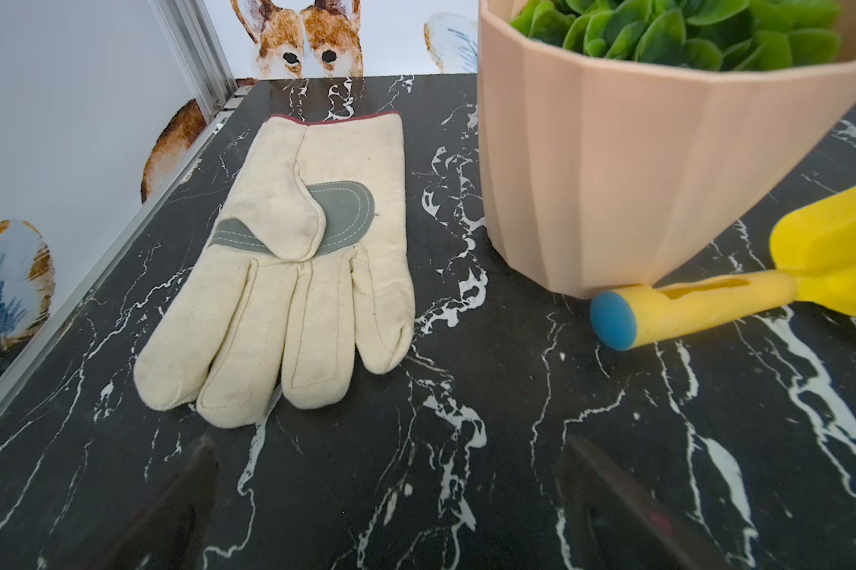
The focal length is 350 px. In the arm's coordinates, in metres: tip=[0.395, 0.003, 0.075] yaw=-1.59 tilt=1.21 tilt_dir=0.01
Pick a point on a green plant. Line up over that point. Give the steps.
Green plant: pixel (677, 5)
Where the gripper would land: (405, 505)
Gap right in the picture: about 0.114 m
Gap up in the picture: about 0.129 m
Picture right, in the arm's axes = (cos(yaw), sin(yaw)) = (cos(-1.59), sin(-1.59)) = (-0.019, -1.000)
Picture up, in the arm's axes = (-sin(yaw), cos(yaw)) = (1.000, -0.019)
Move = gap right * picture right + gap up * picture up = 0.114 * (-0.019, -1.000) + 0.129 * (1.000, -0.019) = (0.127, -0.116) m
Goal = tip + move = (0.395, 0.003) + (0.127, -0.116) = (0.522, -0.113) m
Length of the move = sqrt(0.127^2 + (-0.116)^2) = 0.172 m
Lined up to begin with (within 0.02 m)? 0.172 >= 0.02, so no
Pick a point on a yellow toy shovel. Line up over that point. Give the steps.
Yellow toy shovel: pixel (751, 294)
Where the gripper would land: (405, 505)
Gap right in the picture: about 0.166 m
Gap up in the picture: about 0.072 m
Picture right, in the arm's axes = (cos(yaw), sin(yaw)) = (cos(-1.59), sin(-1.59)) = (-0.019, -1.000)
Picture up, in the arm's axes = (-sin(yaw), cos(yaw)) = (1.000, -0.019)
Move = gap right * picture right + gap up * picture up = 0.166 * (-0.019, -1.000) + 0.072 * (1.000, -0.019) = (0.069, -0.167) m
Goal = tip + move = (0.395, 0.003) + (0.069, -0.167) = (0.464, -0.164) m
Length of the move = sqrt(0.069^2 + (-0.167)^2) = 0.181 m
Lined up to begin with (within 0.02 m)? 0.181 >= 0.02, so no
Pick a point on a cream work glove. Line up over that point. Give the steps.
Cream work glove: pixel (302, 255)
Where the gripper would land: (405, 505)
Gap right in the picture: about -0.058 m
Gap up in the picture: about 0.118 m
Picture right, in the arm's axes = (cos(yaw), sin(yaw)) = (cos(-1.59), sin(-1.59)) = (-0.019, -1.000)
Picture up, in the arm's axes = (-sin(yaw), cos(yaw)) = (1.000, -0.019)
Move = gap right * picture right + gap up * picture up = -0.058 * (-0.019, -1.000) + 0.118 * (1.000, -0.019) = (0.119, 0.056) m
Goal = tip + move = (0.395, 0.003) + (0.119, 0.056) = (0.514, 0.059) m
Length of the move = sqrt(0.119^2 + 0.056^2) = 0.132 m
Lined up to begin with (within 0.02 m)? 0.132 >= 0.02, so no
